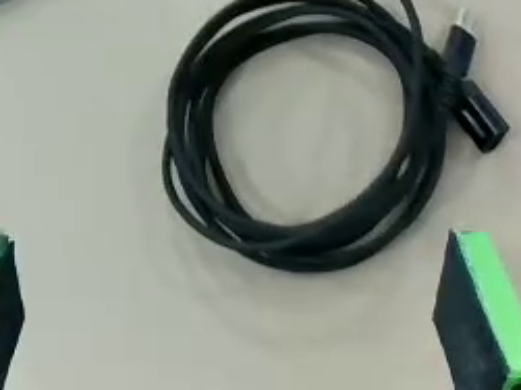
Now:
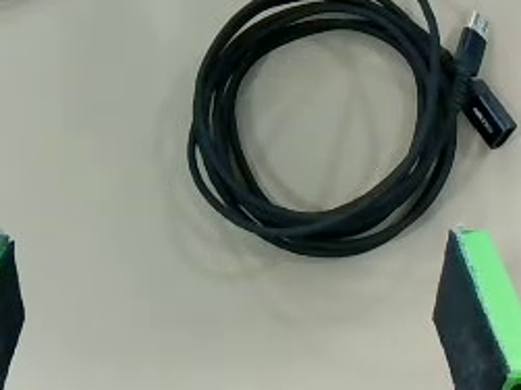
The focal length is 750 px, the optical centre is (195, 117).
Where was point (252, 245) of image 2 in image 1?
[231, 262]
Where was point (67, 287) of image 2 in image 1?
[42, 308]
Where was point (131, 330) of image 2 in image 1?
[108, 352]
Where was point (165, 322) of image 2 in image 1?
[142, 343]
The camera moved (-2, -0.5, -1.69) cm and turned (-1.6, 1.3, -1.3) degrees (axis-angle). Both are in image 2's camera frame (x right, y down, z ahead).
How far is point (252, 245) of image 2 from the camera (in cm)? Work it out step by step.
In image 1: (231, 262)
Lens distortion: small
Corrected for the turn = (231, 262) rotated by (1.6, -1.3, 1.3) degrees = (211, 241)
Shift in x = 211 − 252 = -41 px
Pixels from centre = 211 − 195 = 16 px
Depth = (focal length × move right − pixels from centre × move ahead) ÷ shift = (750 × (-2) − 16 × (-1.69)) ÷ (-41) = (-1500 − (-27.04)) ÷ (-41) = -1472.96 ÷ (-41) = 35.9 cm
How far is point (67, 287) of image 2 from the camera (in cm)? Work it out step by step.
In image 1: (42, 308)
Lens distortion: too large to triangulate
Depth ≈ 38.0 cm
